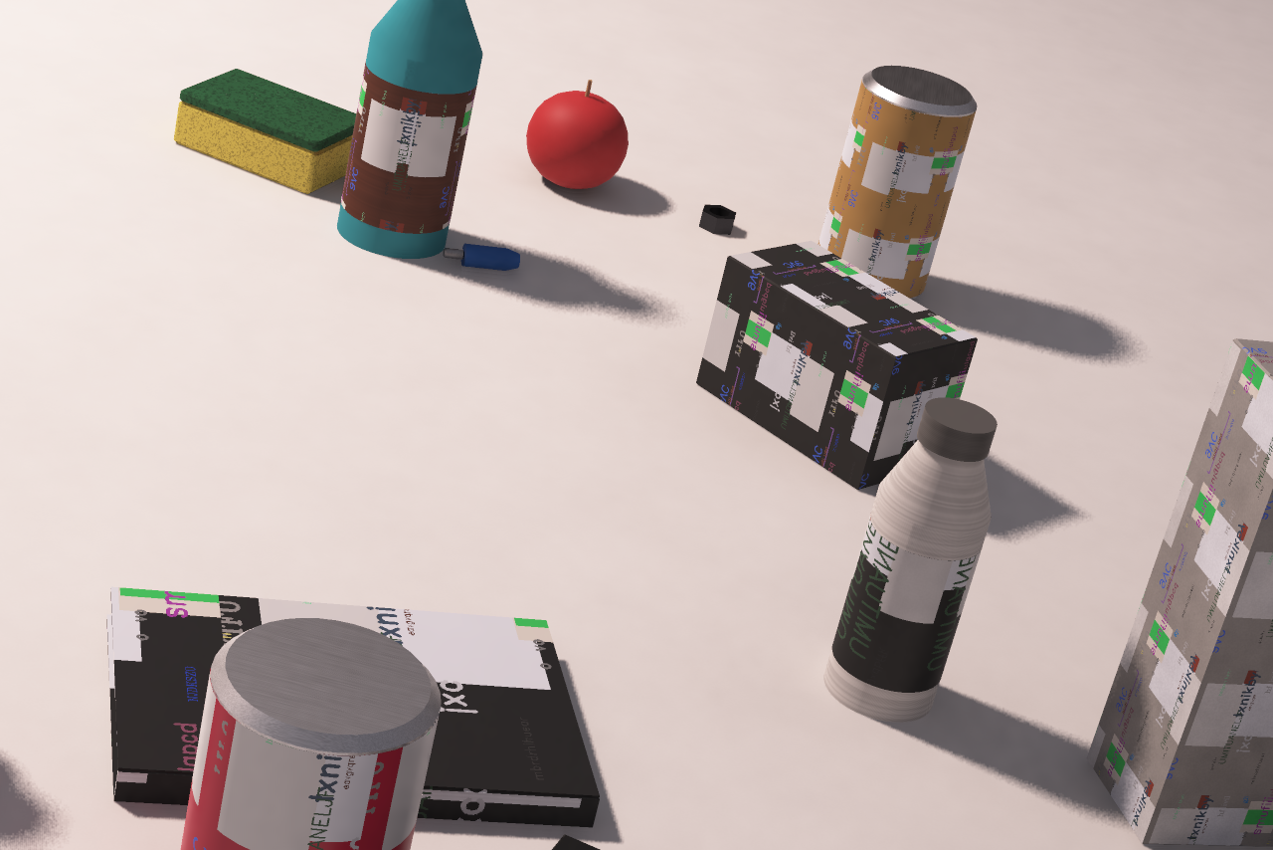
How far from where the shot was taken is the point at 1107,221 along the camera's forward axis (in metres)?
1.693

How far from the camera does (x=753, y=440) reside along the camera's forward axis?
1299 millimetres

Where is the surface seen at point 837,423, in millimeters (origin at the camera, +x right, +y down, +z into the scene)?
(98, -1, 1276)

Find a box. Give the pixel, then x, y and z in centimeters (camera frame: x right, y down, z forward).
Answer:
(829, 357), at (9.4, -3.3, 127.2)

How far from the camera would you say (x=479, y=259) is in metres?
1.406

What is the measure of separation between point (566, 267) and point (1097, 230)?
16.12 inches

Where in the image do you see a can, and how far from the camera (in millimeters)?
[898, 174], 1450 millimeters

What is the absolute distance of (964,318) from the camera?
4.908 feet

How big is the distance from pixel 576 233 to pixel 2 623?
0.548 metres

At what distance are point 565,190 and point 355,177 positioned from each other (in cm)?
18.2

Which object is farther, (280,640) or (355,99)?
(355,99)

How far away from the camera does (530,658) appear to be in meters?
1.049

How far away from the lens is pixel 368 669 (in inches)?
33.06

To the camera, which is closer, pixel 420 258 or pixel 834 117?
pixel 420 258

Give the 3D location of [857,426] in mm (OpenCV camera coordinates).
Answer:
(107, 1, 1267)

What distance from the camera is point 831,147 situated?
1705 millimetres

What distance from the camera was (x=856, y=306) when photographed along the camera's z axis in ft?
4.221

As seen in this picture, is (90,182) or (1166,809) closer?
(1166,809)

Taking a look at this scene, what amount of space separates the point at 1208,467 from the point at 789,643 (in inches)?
8.17
